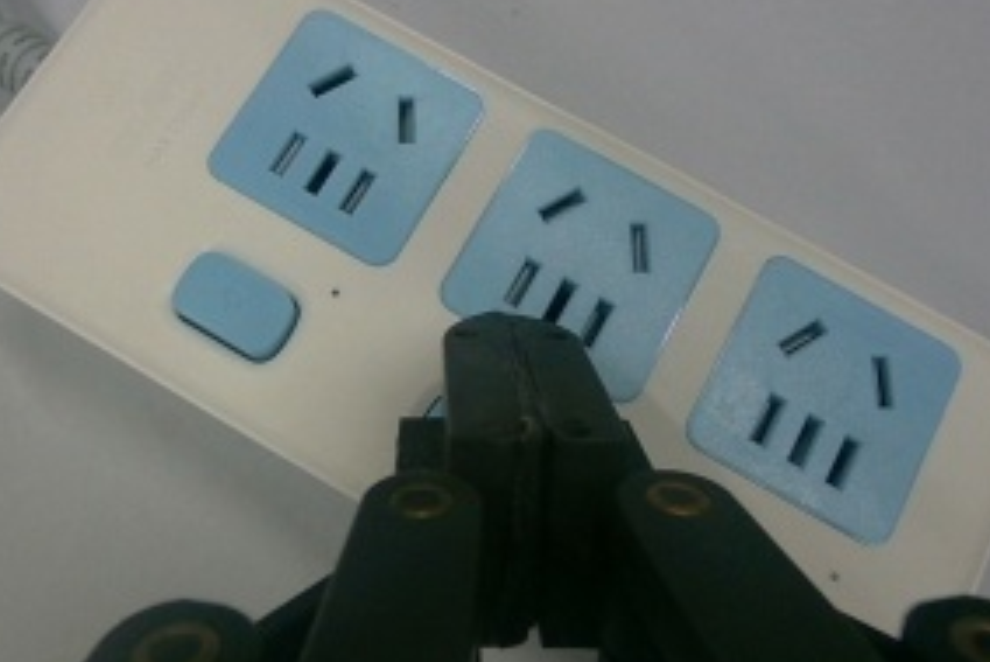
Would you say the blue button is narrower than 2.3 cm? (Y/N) Y
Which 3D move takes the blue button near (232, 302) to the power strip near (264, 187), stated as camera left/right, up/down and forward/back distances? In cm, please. 0.4 cm right, 1.8 cm up, 0.5 cm forward
